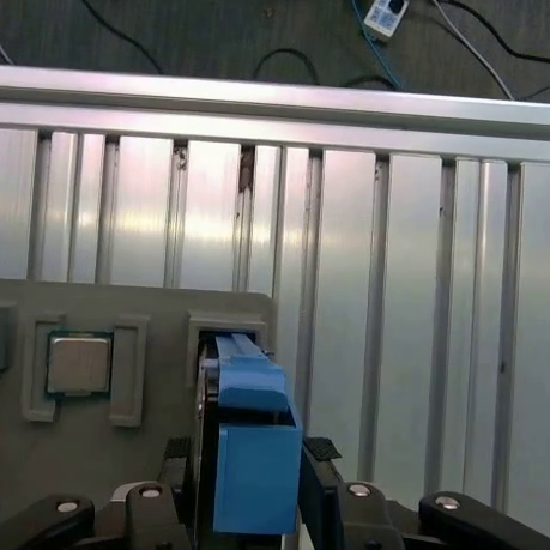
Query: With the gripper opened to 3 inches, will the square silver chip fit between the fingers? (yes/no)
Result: yes
